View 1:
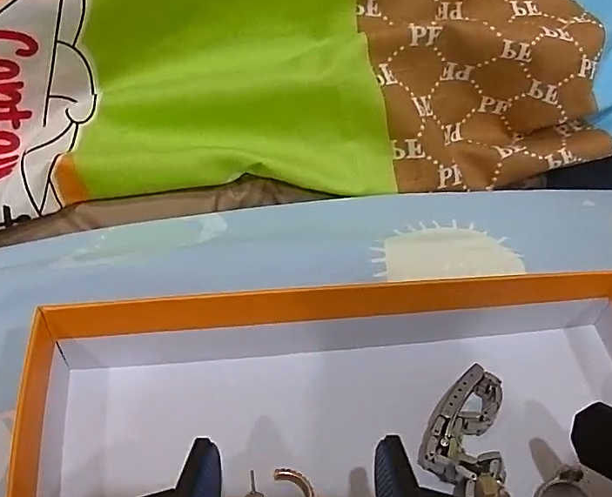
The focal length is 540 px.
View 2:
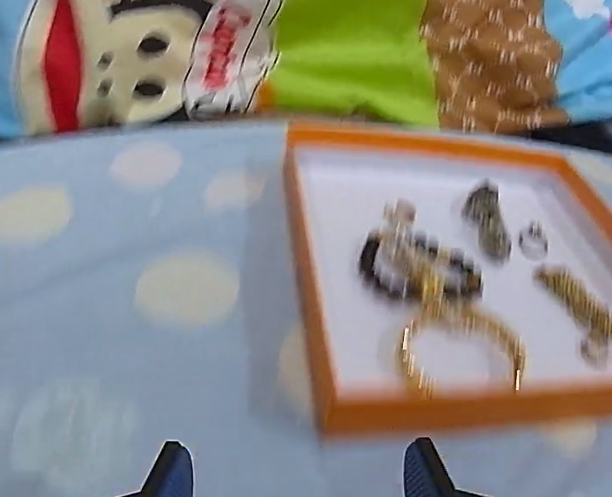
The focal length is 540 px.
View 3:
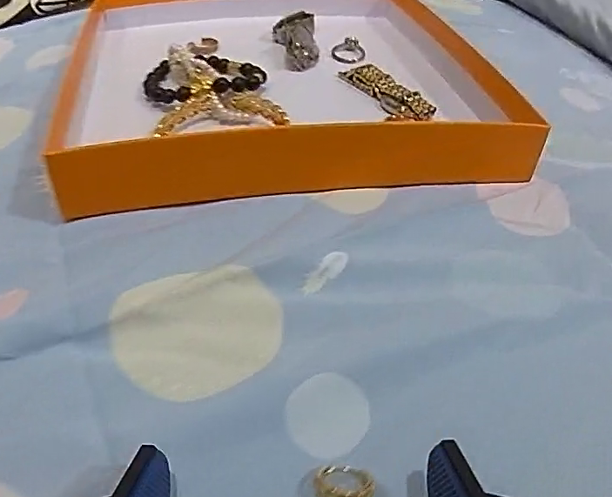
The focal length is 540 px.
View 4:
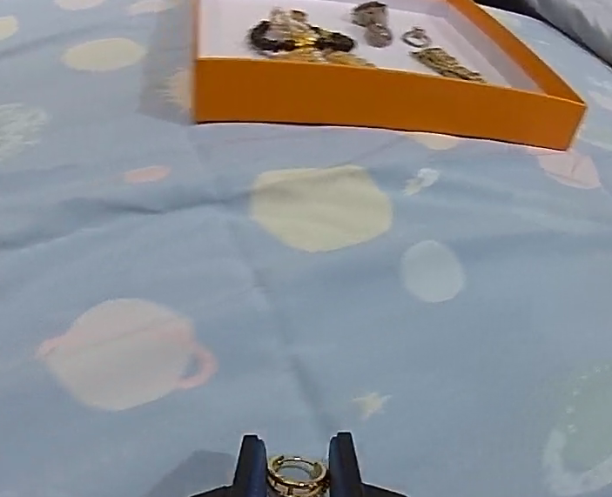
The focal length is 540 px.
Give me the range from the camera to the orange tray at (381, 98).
approximately 244 mm

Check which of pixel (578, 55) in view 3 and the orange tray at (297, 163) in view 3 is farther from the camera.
pixel (578, 55) in view 3

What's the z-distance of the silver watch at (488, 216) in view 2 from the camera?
approximately 319 mm

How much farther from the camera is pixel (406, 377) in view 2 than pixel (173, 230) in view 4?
39 mm

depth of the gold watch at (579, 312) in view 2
approximately 269 mm

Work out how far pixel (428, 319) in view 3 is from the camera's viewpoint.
approximately 172 mm

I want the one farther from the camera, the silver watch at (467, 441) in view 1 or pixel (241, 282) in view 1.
pixel (241, 282) in view 1

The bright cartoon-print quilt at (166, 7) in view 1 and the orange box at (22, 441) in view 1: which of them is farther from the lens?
the bright cartoon-print quilt

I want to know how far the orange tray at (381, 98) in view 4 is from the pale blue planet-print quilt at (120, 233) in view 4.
approximately 135 mm

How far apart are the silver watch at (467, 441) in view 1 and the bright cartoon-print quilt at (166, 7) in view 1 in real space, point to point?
approximately 217 mm

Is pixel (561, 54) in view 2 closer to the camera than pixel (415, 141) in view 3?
no

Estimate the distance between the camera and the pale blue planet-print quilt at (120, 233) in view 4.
approximately 181 mm

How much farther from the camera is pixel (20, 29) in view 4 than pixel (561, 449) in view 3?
169 mm

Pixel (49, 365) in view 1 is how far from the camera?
approximately 143 mm

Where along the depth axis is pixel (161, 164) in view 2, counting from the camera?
approximately 336 mm

